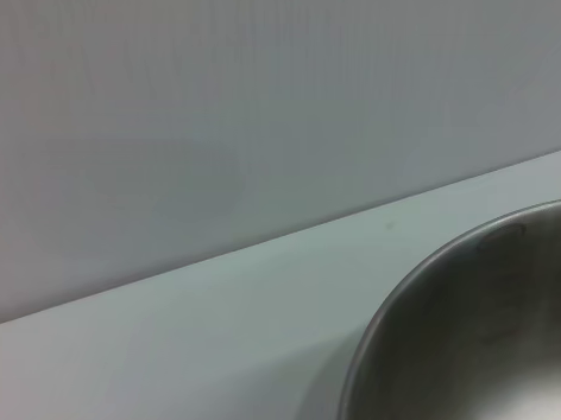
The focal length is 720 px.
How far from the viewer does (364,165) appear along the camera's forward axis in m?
0.37

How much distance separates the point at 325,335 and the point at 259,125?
4.02 inches

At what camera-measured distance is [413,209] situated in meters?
0.39

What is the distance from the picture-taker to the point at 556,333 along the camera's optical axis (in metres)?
0.30

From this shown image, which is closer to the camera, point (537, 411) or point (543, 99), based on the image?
point (537, 411)

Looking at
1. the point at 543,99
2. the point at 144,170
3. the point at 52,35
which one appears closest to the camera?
the point at 52,35

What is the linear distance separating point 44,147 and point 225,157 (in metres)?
0.08

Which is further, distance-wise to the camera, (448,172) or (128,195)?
(448,172)

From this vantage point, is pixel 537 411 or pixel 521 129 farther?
pixel 521 129

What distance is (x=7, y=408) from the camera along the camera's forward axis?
0.32 m

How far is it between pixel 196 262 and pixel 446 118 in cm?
14.7

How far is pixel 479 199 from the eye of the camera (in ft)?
1.30

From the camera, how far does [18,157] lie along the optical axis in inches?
11.66

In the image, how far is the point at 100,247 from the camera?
0.34m

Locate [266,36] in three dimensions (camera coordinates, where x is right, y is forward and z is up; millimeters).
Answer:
(-6, 305, 73)

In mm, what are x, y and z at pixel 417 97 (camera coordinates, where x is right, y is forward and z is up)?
(66, 356, 54)

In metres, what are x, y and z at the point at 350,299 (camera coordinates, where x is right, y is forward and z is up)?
(0.034, 0.351, -0.044)

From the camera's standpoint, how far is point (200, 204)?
13.74 inches

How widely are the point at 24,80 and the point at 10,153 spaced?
0.03 meters

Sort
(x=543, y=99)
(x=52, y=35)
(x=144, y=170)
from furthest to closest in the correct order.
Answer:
(x=543, y=99), (x=144, y=170), (x=52, y=35)

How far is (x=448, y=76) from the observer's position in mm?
355

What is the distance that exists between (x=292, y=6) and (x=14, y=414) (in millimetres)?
212

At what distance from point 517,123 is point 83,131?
22.9 centimetres
